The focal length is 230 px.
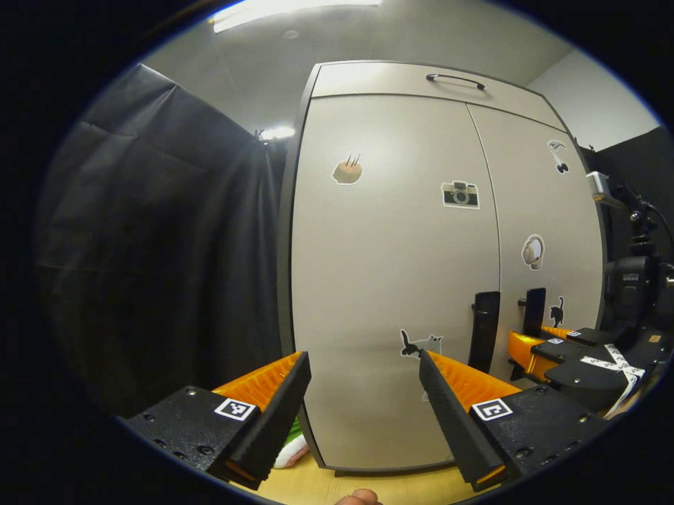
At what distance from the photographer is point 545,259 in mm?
202

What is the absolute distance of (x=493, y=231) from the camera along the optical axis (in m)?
0.221

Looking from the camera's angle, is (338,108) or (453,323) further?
(338,108)

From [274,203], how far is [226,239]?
0.950ft

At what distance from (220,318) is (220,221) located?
38.9cm

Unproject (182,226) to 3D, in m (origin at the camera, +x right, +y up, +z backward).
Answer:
(-0.478, 0.089, -0.569)

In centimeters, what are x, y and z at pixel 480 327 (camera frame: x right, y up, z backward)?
(14.7, -8.9, -18.6)

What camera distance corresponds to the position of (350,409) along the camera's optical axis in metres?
0.232

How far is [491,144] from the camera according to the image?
230 mm

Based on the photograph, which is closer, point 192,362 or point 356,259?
point 356,259

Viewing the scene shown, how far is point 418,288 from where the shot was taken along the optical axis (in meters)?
0.233

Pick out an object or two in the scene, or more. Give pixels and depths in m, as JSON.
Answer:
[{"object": "shoe cabinet", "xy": [394, 280], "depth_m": 0.238}]

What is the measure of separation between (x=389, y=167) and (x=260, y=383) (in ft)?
0.896

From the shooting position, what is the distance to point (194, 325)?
0.577 m

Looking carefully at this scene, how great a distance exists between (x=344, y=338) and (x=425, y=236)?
0.161 meters

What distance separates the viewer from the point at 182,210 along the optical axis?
56.3cm

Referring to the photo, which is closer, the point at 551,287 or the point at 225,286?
the point at 551,287

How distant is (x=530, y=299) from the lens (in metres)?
0.176
